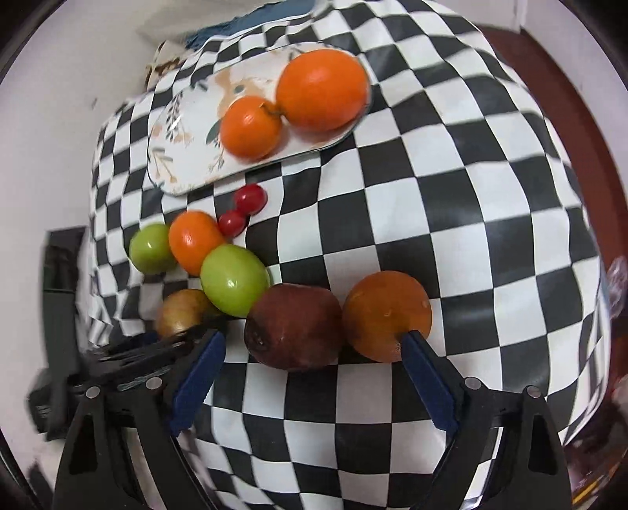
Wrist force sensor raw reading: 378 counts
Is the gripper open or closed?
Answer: The gripper is open.
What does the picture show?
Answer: A robot gripper is over a table with a black and white checkered cloth, where various round fruits lie, two of them on a floral-patterned tray.
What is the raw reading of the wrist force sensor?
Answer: 378 counts
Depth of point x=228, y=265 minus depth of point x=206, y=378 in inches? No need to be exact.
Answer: The gap is 4 inches.
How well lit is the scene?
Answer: The scene is well lit, with the tabletop easy to see.
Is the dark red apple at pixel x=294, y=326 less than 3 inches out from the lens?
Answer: No.
